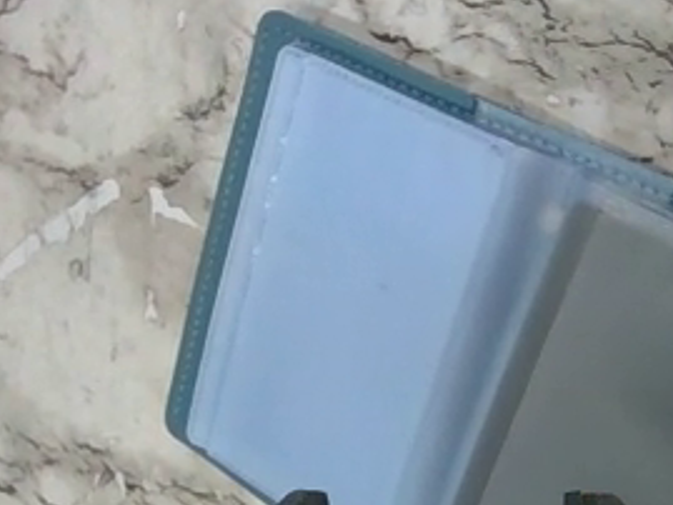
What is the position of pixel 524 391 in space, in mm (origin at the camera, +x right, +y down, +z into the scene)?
(35, 26, 199)

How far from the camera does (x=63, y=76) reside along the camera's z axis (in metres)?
0.300

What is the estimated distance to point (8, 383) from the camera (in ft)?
1.075

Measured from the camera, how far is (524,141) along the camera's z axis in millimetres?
204

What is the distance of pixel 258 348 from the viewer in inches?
9.47

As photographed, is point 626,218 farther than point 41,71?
No

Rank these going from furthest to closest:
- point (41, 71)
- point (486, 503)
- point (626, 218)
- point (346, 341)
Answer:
point (41, 71), point (346, 341), point (486, 503), point (626, 218)

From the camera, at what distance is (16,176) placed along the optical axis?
1.039 feet

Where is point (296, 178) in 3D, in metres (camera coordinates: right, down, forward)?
(-0.007, -0.015, 0.228)

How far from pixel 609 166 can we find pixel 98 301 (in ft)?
0.503

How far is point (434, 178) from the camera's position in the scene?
207 mm

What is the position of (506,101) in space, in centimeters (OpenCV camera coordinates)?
(3.3, -2.9, 21.1)

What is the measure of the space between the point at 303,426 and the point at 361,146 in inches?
2.41

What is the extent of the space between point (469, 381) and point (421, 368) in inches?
0.43

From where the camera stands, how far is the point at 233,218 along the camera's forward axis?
9.83 inches

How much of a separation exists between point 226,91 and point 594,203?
104mm

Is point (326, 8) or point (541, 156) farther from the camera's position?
point (326, 8)

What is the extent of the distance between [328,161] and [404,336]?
0.125 feet

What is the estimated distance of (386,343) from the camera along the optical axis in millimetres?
218

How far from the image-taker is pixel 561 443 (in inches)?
7.57

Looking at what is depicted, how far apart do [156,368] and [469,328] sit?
0.107m

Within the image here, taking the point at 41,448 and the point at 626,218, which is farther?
the point at 41,448

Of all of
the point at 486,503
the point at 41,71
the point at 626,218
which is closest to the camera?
the point at 626,218
